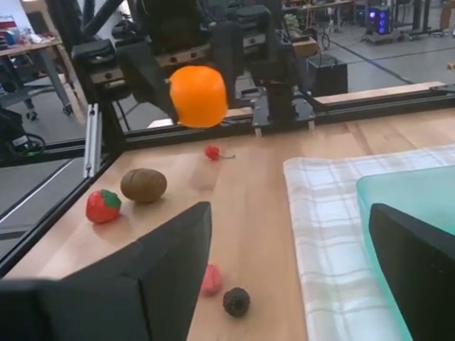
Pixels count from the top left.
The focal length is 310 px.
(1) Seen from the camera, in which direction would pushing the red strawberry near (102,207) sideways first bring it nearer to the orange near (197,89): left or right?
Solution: Right
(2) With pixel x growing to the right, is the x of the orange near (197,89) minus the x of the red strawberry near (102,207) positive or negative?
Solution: Positive
